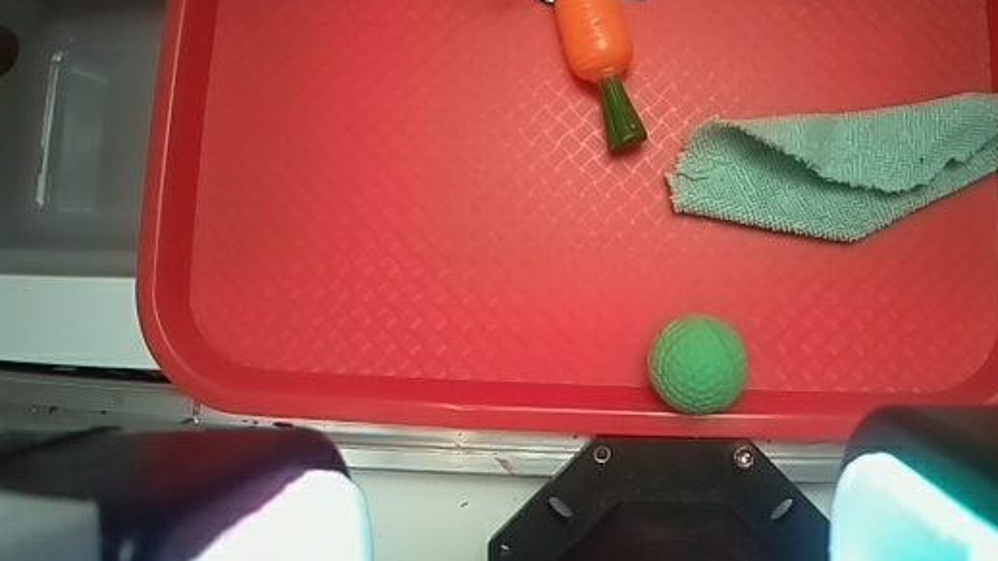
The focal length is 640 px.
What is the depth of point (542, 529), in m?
0.268
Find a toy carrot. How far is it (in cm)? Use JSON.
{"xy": [584, 10], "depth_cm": 28.0}
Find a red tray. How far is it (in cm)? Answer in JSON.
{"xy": [378, 267], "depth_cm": 29.1}
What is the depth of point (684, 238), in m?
0.289
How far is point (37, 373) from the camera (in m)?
0.304
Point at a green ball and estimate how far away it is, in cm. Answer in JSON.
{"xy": [698, 363], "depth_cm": 25.5}
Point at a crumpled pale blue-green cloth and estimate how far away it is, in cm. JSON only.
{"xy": [852, 168], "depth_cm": 27.9}
